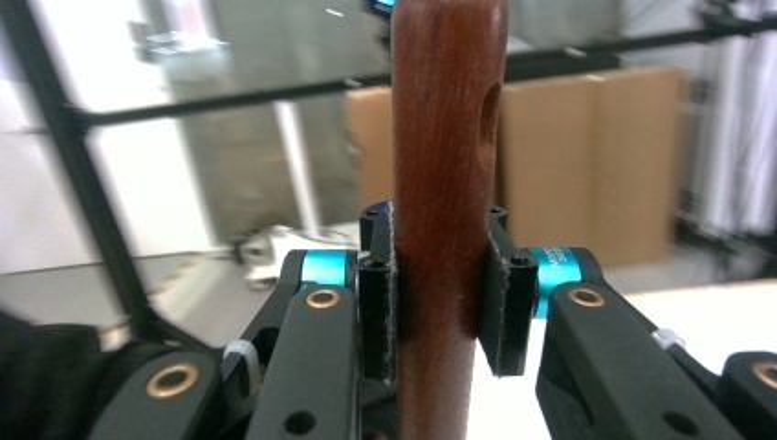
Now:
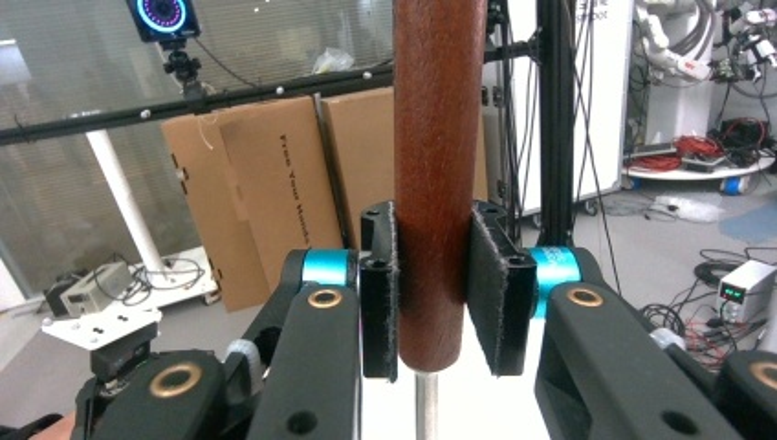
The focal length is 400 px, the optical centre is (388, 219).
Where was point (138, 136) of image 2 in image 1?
[317, 116]
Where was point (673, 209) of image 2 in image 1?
out of view
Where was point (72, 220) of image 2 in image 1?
[256, 186]
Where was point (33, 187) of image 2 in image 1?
[233, 154]
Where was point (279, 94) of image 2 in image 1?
hidden
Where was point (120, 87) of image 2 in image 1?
[309, 71]
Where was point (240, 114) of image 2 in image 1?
hidden
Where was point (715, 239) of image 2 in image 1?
out of view
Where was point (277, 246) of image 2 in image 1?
hidden
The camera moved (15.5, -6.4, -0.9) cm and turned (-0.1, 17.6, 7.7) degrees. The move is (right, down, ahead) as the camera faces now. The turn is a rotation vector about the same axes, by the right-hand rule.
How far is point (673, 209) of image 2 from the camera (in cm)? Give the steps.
Match in image 1: out of view, so can't triangulate
Depth ~ 225.1 cm
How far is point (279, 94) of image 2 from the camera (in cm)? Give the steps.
Match in image 1: hidden, so can't triangulate
Depth ~ 109.4 cm
